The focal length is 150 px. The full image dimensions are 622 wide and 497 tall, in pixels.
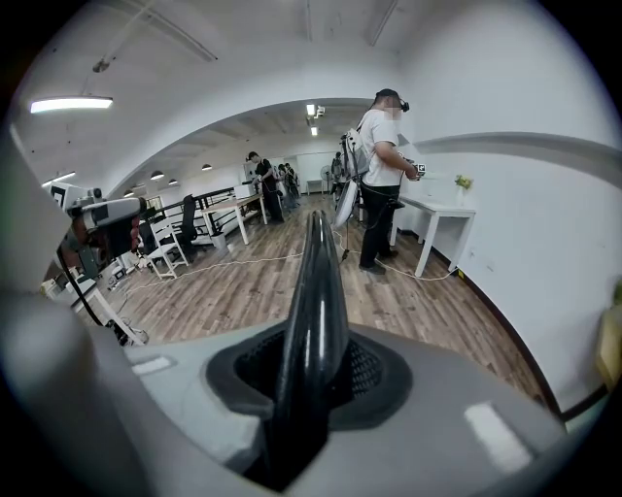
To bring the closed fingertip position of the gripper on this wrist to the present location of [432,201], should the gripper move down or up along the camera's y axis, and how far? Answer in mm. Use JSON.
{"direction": "up", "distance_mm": 575}

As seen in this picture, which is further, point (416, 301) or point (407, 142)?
point (407, 142)

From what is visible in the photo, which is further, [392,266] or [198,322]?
[392,266]

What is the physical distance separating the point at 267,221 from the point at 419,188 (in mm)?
3417

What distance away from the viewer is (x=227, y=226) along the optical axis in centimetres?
330.7

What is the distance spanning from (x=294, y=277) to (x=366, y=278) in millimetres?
804

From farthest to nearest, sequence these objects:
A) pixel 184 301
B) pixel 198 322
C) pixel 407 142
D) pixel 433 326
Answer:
pixel 407 142, pixel 184 301, pixel 198 322, pixel 433 326

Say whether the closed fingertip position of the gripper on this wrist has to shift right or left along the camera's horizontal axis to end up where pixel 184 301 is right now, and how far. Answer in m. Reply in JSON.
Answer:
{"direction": "left", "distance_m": 1.513}

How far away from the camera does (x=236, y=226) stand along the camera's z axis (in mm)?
3494

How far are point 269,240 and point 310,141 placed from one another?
5.795 metres

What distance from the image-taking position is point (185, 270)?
1.915 metres

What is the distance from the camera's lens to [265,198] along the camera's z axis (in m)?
3.281

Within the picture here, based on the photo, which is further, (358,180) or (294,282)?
(294,282)

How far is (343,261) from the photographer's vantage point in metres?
1.838

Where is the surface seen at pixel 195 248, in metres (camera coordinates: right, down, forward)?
(-2.526, -0.004, 2.649)

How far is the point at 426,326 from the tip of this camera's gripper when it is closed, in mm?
1335

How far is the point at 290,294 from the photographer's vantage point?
4.620ft

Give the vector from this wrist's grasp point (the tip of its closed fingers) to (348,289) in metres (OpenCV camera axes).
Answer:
(0.354, 0.361, 1.292)

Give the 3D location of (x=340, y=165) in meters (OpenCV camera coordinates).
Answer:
(0.623, -1.900, 3.063)

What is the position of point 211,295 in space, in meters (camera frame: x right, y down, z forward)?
(-1.159, 0.540, 1.423)

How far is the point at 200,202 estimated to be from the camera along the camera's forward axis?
2.378m

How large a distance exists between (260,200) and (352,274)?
2773 millimetres

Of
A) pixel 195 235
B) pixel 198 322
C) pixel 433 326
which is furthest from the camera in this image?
pixel 195 235

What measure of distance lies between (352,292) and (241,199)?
261.2cm

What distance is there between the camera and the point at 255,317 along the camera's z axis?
1.172 meters

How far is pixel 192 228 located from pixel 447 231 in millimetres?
3974

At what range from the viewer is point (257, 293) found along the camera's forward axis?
4.748 ft
